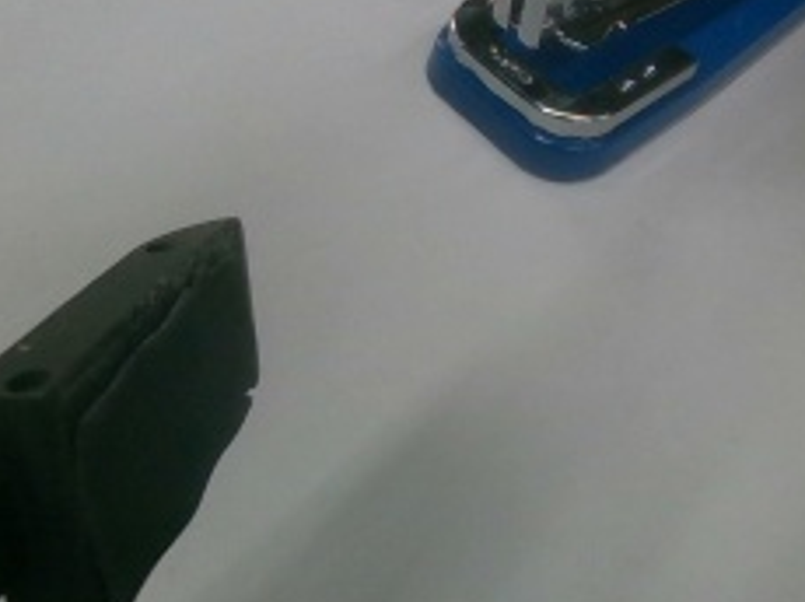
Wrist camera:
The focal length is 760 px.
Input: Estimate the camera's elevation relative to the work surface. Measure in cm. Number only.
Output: 14.1
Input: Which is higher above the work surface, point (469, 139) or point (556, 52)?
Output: point (556, 52)
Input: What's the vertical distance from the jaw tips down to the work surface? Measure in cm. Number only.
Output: 4.9
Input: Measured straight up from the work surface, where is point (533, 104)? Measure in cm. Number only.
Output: 1.6
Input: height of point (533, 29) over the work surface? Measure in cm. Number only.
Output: 3.1
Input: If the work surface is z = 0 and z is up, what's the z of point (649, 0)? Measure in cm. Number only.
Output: 2.5
